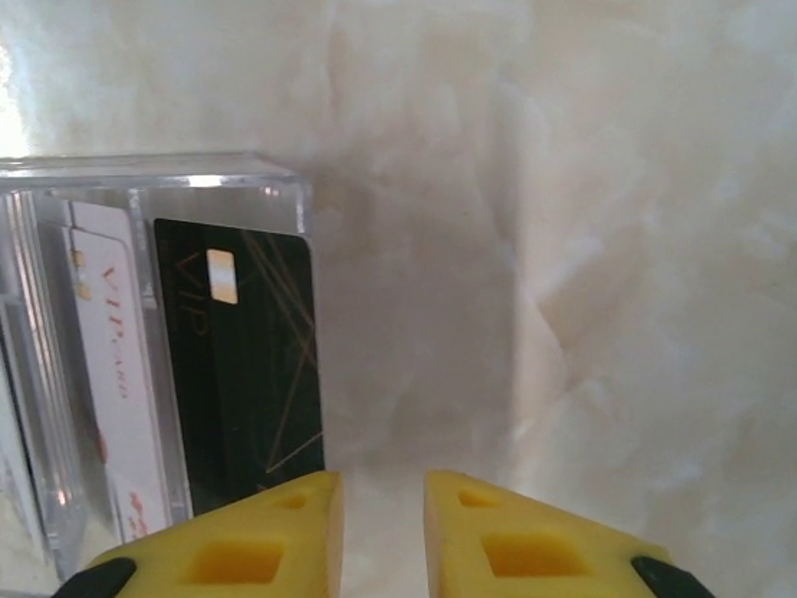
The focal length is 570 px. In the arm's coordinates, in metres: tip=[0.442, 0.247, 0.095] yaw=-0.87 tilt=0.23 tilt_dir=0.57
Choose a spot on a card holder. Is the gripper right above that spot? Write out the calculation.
Card holder: pixel (56, 411)
Where the gripper would land: (373, 340)
Error right in the image ≈ -0.070 m
Error up in the image ≈ 0.002 m
Image right, in the arm's axes = (cos(yaw), sin(yaw)) = (cos(-0.87), sin(-0.87)) = (0.645, -0.764)
Image up, in the arm's axes = (-sin(yaw), cos(yaw)) = (0.764, 0.645)
Move = error right × image right + error up × image up = -0.070 × (0.645, -0.764) + 0.002 × (0.764, 0.645) = (-0.044, 0.055) m
Goal = tip + move = (0.442, 0.247) + (-0.044, 0.055) = (0.398, 0.302) m
Distance to move = √((-0.044)² + 0.055²) = 0.070 m
Lined up (within 0.02 m)? 0.070 ≥ 0.02, so no
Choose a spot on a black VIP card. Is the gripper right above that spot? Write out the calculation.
Black VIP card: pixel (239, 286)
Where the gripper would land: (373, 340)
Error right in the image ≈ -0.025 m
Error up in the image ≈ 0.033 m
Image right, in the arm's axes = (cos(yaw), sin(yaw)) = (cos(-0.87), sin(-0.87)) = (0.645, -0.764)
Image up, in the arm's axes = (-sin(yaw), cos(yaw)) = (0.764, 0.645)
Move = error right × image right + error up × image up = -0.025 × (0.645, -0.764) + 0.033 × (0.764, 0.645) = (0.009, 0.040) m
Goal = tip + move = (0.442, 0.247) + (0.009, 0.040) = (0.451, 0.287) m
Distance to move = √(0.009² + 0.040²) = 0.041 m
Lined up (within 0.02 m)? 0.041 ≥ 0.02, so no
